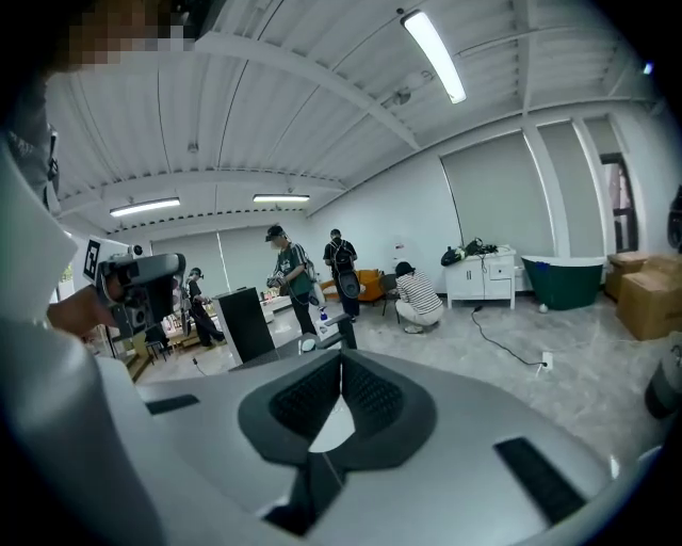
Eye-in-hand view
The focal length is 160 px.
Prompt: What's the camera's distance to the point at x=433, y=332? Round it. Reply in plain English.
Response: The point at x=433, y=332 is at a depth of 1.76 m.

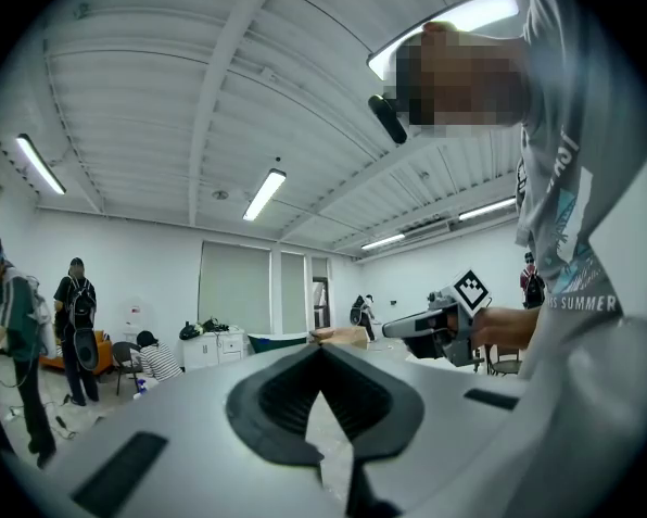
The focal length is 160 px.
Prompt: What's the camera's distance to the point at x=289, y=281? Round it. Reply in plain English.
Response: The point at x=289, y=281 is at a depth of 3.98 m.

